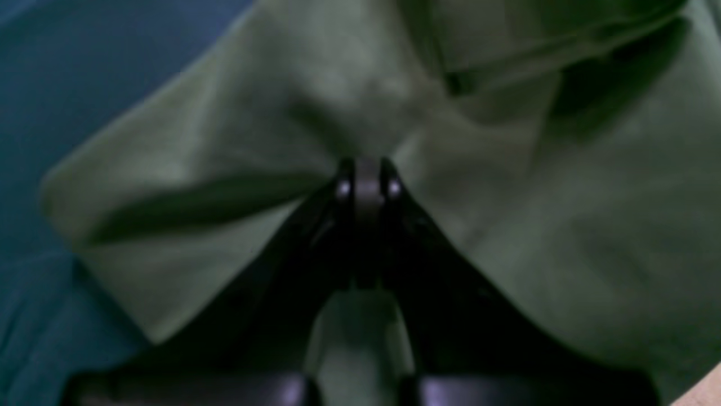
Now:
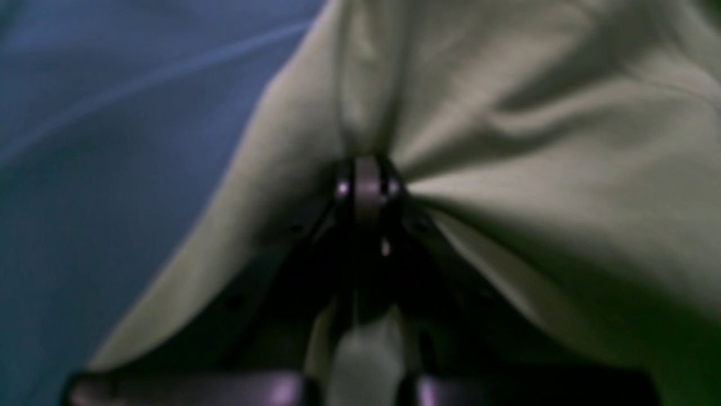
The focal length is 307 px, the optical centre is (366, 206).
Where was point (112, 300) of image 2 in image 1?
[81, 142]
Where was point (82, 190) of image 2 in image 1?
[63, 43]
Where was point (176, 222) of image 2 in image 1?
[149, 80]
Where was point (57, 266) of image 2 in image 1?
[31, 108]
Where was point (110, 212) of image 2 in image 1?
[88, 64]
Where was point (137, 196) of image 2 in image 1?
[115, 53]
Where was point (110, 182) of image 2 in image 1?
[91, 38]
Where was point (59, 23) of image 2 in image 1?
out of view
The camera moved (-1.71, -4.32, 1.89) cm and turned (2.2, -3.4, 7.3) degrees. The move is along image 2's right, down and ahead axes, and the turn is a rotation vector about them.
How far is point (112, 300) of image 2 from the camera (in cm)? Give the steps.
Same point in image 1: (81, 142)
Lens distortion: small
With the camera's turn undone = (81, 142) rotated by (-2.2, 3.4, -7.3) degrees = (110, 191)
Parallax in y = 191 − 300 = -109 px
Pixels from centre = 191 − 206 = -15 px
Depth = (focal length × move down − pixels from centre × move ahead) / parallax = (307 × (-4.32) − (-15) × 1.89) / (-109) = (-1326.24 − (-28.35)) / (-109) = -1297.89 / (-109) = 11.9 cm
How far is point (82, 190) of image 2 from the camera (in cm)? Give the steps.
Same point in image 1: (63, 43)
Lens distortion: too large to triangulate
Depth ≈ 12.3 cm
